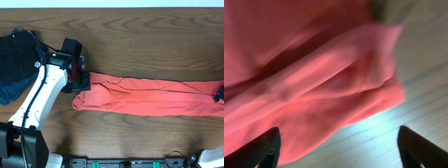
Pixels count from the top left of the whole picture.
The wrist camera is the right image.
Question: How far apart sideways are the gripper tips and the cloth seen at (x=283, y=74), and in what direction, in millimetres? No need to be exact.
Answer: 42 mm to the left.

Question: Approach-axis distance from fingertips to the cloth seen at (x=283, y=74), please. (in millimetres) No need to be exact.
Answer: Around 36 mm.

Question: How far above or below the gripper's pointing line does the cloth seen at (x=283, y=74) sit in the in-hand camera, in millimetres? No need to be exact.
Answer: 29 mm up.

